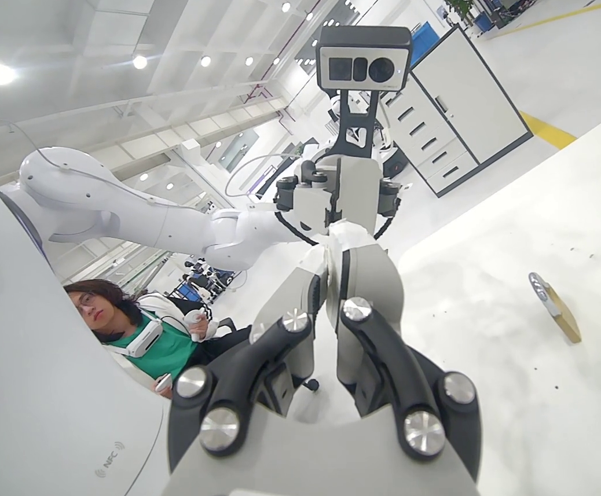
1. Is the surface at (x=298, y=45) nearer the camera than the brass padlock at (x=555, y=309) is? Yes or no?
No.
